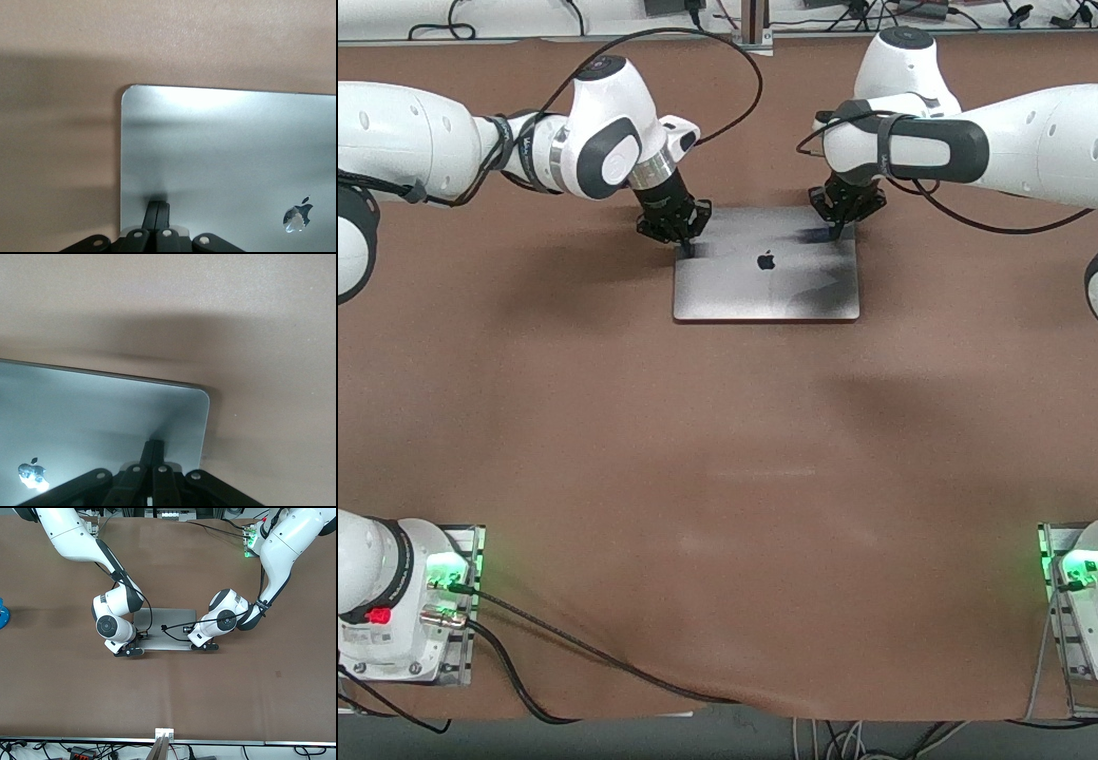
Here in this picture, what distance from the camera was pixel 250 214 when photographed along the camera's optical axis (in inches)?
7.29

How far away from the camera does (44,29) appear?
11.9 centimetres

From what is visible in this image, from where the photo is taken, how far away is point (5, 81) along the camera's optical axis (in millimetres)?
122

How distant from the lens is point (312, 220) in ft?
0.677

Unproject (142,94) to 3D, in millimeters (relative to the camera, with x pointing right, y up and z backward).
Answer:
(-15, 19, -136)

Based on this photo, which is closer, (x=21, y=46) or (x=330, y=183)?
(x=21, y=46)

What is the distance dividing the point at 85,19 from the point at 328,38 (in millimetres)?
161

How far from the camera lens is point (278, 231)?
200 mm

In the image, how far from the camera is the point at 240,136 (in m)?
0.160

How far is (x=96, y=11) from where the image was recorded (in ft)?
0.399

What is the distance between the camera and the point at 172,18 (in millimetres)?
131

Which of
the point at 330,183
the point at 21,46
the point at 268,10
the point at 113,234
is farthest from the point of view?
the point at 330,183

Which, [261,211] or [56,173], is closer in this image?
[56,173]

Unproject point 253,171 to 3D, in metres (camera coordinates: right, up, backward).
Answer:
(0.066, -0.035, -0.172)

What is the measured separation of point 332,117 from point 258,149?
0.219 ft

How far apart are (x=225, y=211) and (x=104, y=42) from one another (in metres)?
0.149

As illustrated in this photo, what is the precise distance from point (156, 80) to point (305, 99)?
0.365ft

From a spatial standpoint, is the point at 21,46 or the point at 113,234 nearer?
the point at 21,46

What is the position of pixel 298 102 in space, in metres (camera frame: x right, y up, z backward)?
(0.095, 0.017, -0.163)

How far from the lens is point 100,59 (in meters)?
0.129

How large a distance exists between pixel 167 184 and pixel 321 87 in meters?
0.137

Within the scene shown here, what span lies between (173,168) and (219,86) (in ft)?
0.208

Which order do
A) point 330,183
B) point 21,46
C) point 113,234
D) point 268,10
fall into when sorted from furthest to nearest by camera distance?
point 330,183 → point 113,234 → point 268,10 → point 21,46
